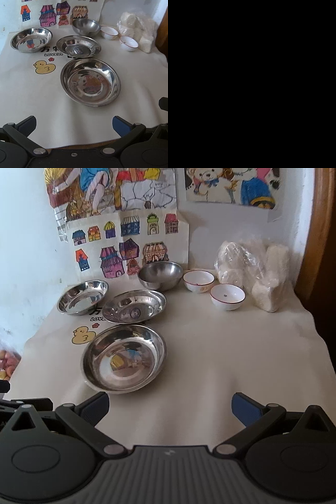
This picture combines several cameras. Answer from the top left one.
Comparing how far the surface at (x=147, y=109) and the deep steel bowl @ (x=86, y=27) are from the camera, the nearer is the surface at (x=147, y=109).
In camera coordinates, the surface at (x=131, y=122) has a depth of 29.0cm.
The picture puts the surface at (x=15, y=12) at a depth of 38.1cm.
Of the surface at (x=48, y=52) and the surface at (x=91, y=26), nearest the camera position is the surface at (x=48, y=52).
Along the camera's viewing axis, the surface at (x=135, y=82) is 38.0cm out.
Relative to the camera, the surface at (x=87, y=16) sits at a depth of 50.1cm.
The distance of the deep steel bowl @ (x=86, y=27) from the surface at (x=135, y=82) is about 31.7cm.
